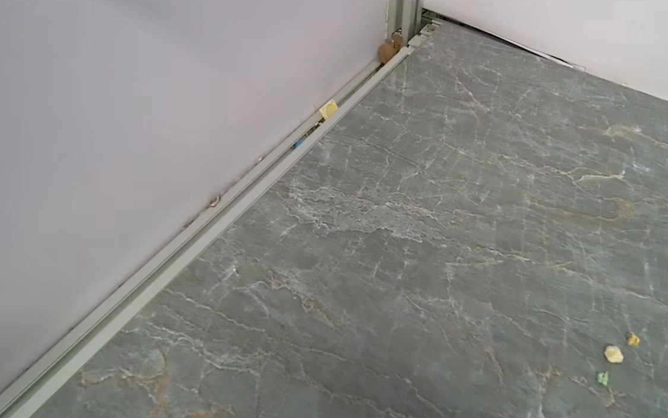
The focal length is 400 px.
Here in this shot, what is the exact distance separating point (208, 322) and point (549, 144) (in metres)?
0.280

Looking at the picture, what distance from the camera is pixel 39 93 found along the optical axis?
0.695ft

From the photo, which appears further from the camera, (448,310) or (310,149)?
(310,149)

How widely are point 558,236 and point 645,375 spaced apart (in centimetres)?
9.0

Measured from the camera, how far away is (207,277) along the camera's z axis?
0.251 meters

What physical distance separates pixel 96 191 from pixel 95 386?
0.102m

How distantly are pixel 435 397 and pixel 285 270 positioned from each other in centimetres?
11.1

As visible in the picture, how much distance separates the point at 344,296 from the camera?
0.768ft

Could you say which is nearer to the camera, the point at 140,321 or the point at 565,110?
the point at 140,321

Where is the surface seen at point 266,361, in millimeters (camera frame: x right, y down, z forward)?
(-34, 75, 213)

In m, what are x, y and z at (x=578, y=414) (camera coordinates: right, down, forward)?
(0.122, 0.096, 0.183)

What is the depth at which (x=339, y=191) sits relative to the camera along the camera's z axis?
0.288 metres

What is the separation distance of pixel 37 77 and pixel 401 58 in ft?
0.991

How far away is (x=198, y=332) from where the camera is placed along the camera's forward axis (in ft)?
0.746

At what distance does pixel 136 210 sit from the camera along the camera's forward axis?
10.91 inches

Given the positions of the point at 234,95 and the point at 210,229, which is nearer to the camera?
the point at 210,229

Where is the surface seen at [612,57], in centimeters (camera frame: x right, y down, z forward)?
(27.8, -14.1, 36.8)

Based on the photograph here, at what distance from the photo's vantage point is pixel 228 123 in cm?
31.6

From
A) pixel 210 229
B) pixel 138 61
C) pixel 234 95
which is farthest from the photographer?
pixel 234 95

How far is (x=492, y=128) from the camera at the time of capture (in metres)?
0.325

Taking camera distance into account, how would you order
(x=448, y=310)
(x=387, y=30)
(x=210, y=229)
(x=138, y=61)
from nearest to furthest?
(x=448, y=310)
(x=138, y=61)
(x=210, y=229)
(x=387, y=30)

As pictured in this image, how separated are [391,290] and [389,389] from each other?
54 millimetres

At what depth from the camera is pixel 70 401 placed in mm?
210
